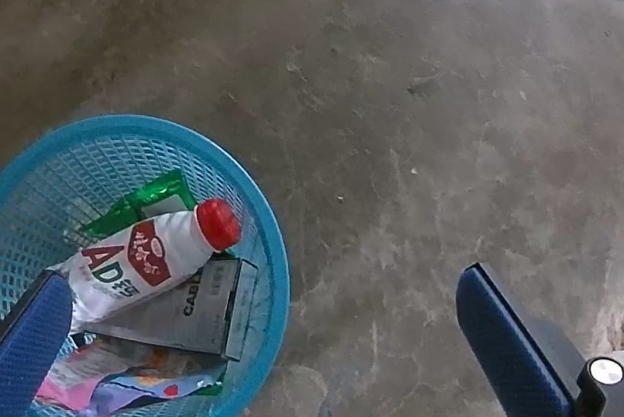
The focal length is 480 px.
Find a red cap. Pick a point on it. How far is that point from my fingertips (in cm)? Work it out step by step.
Where the fingertips would meet: at (262, 274), depth: about 12.9 cm
Red cap: at (216, 219), depth: about 34.2 cm
Ahead = object depth - fingertip depth = 34.2 - 12.9 = 21.3 cm
Right of the fingertips: about -3.2 cm
Down from the fingertips: about 1.9 cm
Distance = sqrt(ahead^2 + right^2 + down^2) = sqrt(21.3^2 + (-3.2)^2 + 1.9^2) = 21.6 cm
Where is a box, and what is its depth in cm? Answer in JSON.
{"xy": [203, 314], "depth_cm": 34.5}
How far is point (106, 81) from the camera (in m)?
0.612
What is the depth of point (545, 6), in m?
0.625
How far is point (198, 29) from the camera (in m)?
0.636
